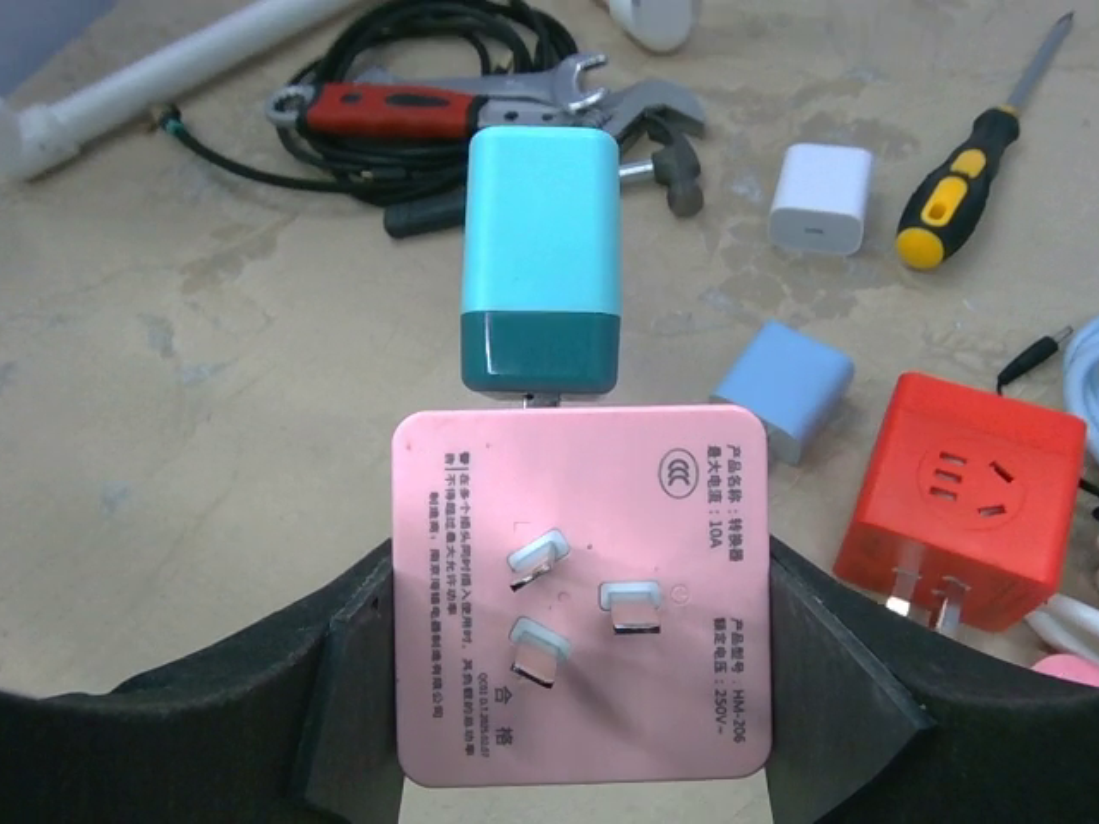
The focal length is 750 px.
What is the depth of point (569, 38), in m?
0.44
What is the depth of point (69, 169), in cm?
47.6
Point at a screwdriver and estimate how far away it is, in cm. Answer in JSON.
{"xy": [948, 201], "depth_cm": 31.5}
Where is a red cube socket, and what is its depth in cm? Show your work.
Position in the image: (969, 490)
Opposite edges: (935, 606), (1005, 399)
Size in the image = √((1005 - 935)² + (606 - 399)²) = 219 px
Actual size ≈ 7.0 cm
Distance from the camera = focal length × actual size / size in the image = 750 × 7.0 / 219 = 24.0 cm
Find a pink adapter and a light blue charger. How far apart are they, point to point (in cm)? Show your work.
Pink adapter: pixel (584, 514), depth ≈ 11.5 cm
Light blue charger: pixel (543, 189), depth ≈ 12.2 cm
Gap in the image plane ≈ 5.2 cm
Depth gap = 12.2 - 11.5 = 0.7 cm
Distance = √(gap in the image plane² + depth gap²) = √(5.2² + 0.7²) = 5.2 cm
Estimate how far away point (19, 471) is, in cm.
36.4
